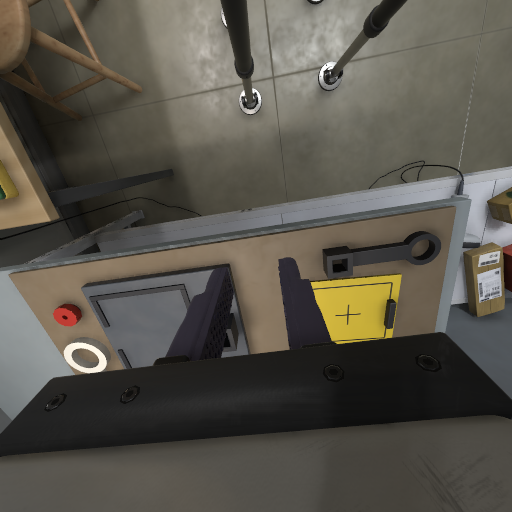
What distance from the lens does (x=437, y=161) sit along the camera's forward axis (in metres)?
1.08

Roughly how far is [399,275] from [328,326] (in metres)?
0.13

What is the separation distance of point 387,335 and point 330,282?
14.7 centimetres

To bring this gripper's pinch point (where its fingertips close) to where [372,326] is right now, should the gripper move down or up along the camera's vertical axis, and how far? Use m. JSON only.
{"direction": "down", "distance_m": 0.102}

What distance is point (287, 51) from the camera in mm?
931

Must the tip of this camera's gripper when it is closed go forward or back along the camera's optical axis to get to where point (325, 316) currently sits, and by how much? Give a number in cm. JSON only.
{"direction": "forward", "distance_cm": 22.6}

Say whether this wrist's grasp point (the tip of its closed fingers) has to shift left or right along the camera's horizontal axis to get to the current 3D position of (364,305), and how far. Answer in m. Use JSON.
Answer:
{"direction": "right", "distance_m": 0.170}

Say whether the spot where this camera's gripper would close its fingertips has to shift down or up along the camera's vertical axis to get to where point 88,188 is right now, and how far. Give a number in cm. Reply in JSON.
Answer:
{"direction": "up", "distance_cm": 17.8}

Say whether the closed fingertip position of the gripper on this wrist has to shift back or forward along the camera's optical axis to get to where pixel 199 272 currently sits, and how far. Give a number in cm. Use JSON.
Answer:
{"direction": "forward", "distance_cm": 18.6}

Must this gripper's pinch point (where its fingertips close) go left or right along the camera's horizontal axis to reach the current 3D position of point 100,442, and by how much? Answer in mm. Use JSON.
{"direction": "left", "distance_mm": 32}

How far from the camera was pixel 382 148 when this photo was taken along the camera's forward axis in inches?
41.88

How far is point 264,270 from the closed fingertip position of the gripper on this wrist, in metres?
0.20

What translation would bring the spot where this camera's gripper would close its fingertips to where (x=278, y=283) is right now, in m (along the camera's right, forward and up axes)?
(0.035, 0.209, -0.029)

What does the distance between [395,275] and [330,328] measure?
0.13 metres

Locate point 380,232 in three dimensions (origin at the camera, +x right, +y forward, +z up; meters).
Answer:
(0.172, 0.324, 0.032)

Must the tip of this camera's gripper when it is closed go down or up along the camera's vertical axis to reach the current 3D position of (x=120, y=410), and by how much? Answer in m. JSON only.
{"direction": "down", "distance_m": 0.023}

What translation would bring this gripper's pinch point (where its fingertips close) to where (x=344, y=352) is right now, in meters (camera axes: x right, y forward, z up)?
(0.023, -0.093, -0.011)

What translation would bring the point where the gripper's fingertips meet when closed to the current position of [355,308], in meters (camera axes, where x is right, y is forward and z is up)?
(0.157, 0.218, -0.070)

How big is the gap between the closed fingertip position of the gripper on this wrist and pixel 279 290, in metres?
0.22

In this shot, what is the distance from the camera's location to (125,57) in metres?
0.95
